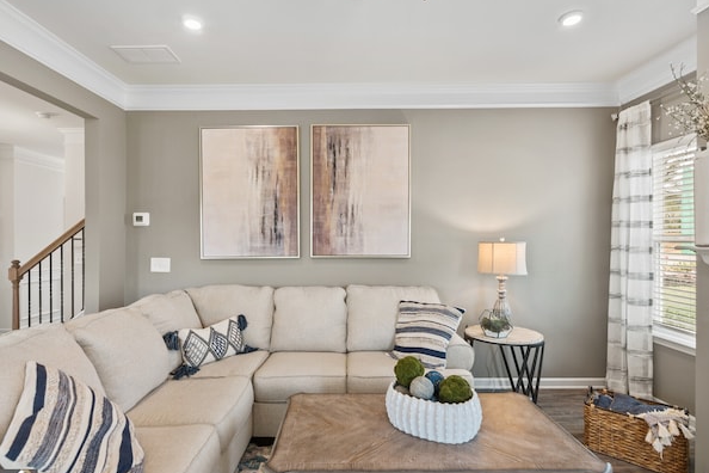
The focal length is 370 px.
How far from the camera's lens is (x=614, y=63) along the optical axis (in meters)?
2.94

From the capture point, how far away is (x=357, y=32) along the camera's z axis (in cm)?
242

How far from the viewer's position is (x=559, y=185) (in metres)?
3.39

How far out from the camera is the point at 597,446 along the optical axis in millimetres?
2412

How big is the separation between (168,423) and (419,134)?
284 centimetres

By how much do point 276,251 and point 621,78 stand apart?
10.8ft

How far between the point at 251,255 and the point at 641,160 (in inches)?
130

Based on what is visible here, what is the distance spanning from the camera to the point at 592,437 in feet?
7.98

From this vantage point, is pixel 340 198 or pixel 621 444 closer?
pixel 621 444

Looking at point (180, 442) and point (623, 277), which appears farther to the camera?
point (623, 277)

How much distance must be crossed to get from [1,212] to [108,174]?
133 inches

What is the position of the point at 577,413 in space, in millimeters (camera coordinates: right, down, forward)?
(1718, 1372, 2922)

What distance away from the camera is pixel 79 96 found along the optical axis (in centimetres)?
276

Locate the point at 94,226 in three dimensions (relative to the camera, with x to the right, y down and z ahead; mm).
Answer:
(-2145, -84, 3005)

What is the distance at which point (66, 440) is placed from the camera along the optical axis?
1.20 metres

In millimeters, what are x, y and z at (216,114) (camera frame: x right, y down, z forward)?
(-1256, -1111, 3349)

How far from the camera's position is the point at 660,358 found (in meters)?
2.96

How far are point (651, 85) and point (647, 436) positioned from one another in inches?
102

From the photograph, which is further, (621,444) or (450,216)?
(450,216)

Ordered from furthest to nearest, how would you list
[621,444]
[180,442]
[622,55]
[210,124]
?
[210,124] > [622,55] > [621,444] > [180,442]

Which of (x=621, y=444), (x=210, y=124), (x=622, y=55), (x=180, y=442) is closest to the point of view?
(x=180, y=442)

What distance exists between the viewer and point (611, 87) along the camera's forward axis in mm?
3320

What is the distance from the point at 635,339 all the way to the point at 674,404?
49cm
